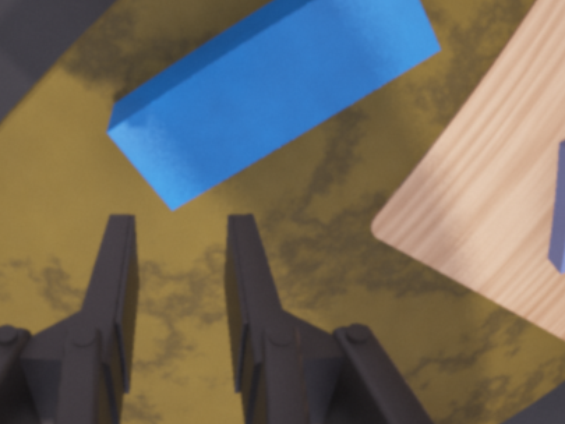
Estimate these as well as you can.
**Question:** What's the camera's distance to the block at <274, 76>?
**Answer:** The z-distance from the camera to the block at <274, 76> is 19.9 cm.

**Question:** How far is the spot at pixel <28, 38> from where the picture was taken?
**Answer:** The spot at pixel <28, 38> appears at a camera distance of 89.6 cm.

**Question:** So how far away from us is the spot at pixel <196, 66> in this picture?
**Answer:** The depth of the spot at pixel <196, 66> is 19.9 cm.

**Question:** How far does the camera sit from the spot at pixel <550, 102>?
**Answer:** In camera coordinates, the spot at pixel <550, 102> has a depth of 26.8 cm.

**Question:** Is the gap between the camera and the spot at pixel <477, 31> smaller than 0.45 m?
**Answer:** yes

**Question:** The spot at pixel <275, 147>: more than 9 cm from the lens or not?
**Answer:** yes

